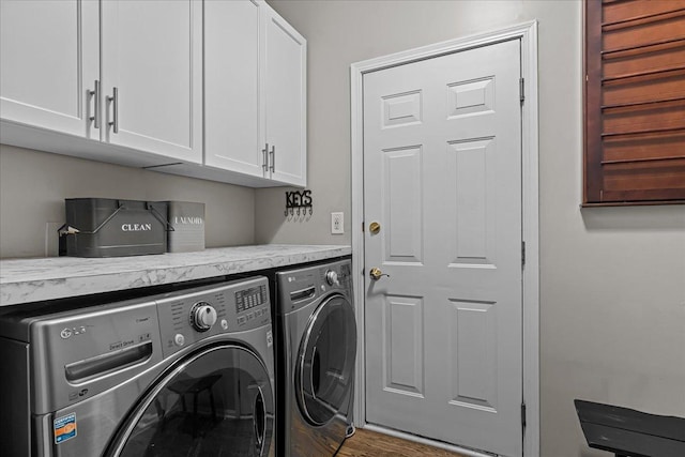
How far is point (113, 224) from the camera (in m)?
1.310
